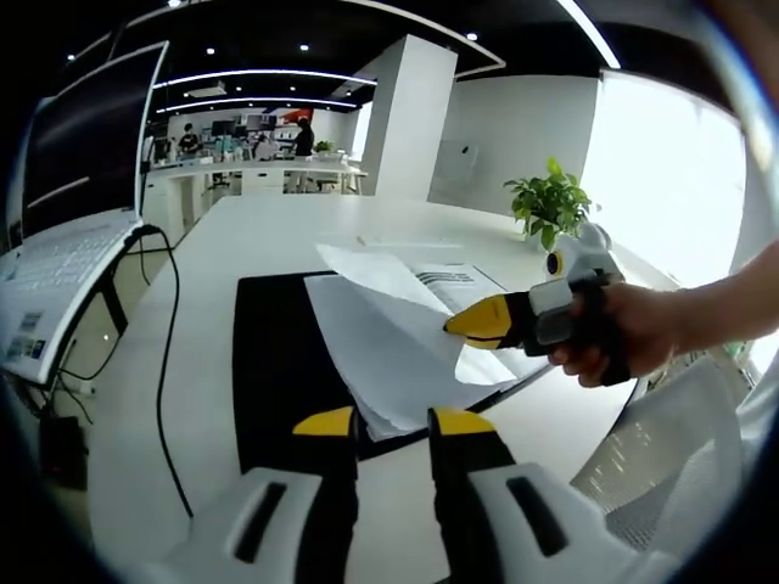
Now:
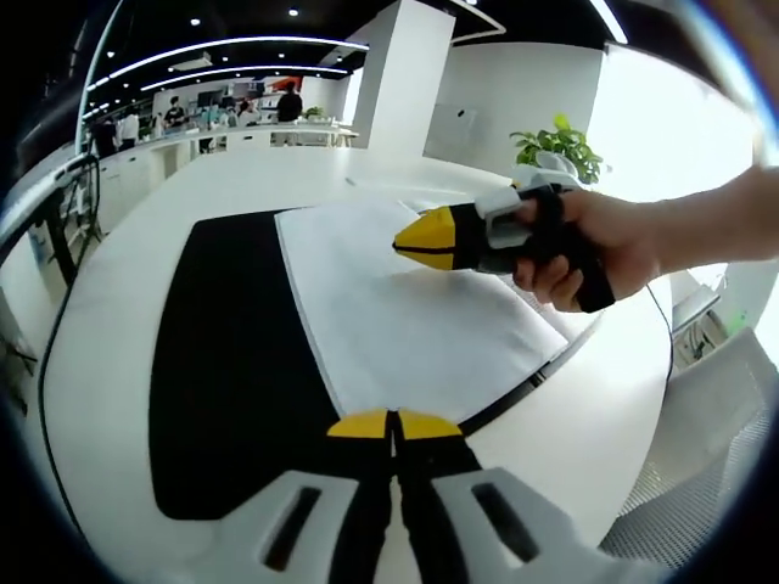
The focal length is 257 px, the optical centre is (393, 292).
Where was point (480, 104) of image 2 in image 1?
[482, 139]
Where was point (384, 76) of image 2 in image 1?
[391, 113]
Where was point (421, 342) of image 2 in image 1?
[408, 379]
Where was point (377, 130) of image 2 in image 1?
[385, 169]
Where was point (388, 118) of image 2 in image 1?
[396, 156]
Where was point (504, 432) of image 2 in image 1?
hidden
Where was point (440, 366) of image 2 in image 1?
[419, 394]
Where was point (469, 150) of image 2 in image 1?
[473, 186]
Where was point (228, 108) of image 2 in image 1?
[241, 138]
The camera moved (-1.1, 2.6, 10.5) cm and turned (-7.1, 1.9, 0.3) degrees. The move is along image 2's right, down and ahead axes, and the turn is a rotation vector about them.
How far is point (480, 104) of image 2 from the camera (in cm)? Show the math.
Match in image 1: (482, 139)
Lens distortion: too large to triangulate
Depth ≈ 244.7 cm
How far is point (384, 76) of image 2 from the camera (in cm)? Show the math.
Match in image 1: (391, 113)
Lens distortion: too large to triangulate
Depth ≈ 198.5 cm
